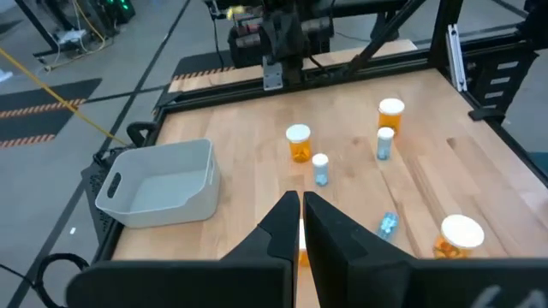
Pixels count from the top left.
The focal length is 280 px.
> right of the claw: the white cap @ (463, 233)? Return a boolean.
true
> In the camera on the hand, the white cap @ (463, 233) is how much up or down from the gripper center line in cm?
down: 14.8 cm
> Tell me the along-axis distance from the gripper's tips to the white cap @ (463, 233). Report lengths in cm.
18.8 cm
